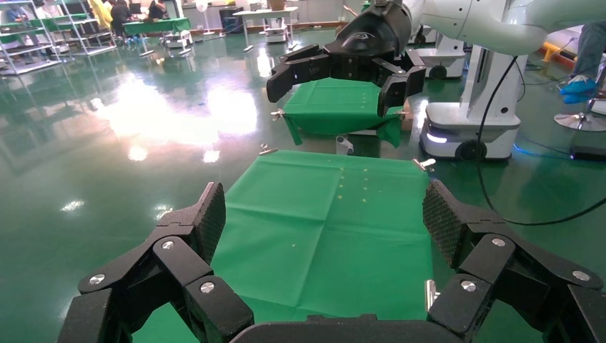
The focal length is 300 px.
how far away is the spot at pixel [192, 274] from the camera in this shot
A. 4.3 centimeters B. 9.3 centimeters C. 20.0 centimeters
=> B
